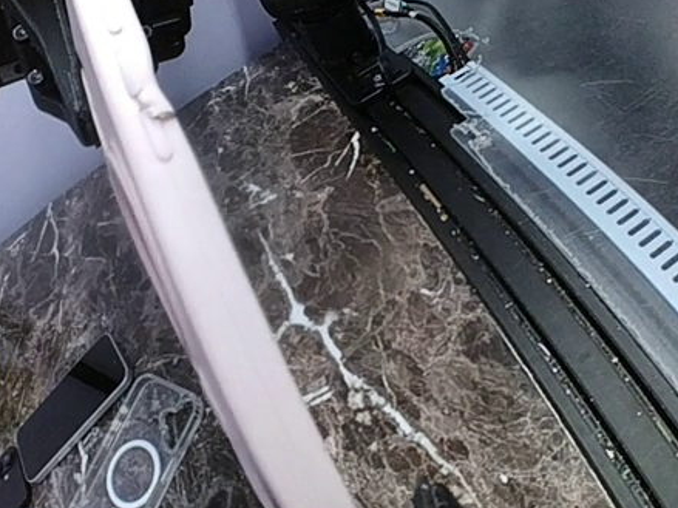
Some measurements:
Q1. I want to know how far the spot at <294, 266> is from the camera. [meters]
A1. About 0.407 meters.

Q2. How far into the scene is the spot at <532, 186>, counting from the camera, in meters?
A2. The camera is 0.351 meters from the spot at <532, 186>.

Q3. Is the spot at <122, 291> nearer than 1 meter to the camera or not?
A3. Yep.

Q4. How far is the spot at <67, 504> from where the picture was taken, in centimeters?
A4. 35.4 centimeters, roughly.

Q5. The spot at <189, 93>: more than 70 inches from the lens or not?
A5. Nope.

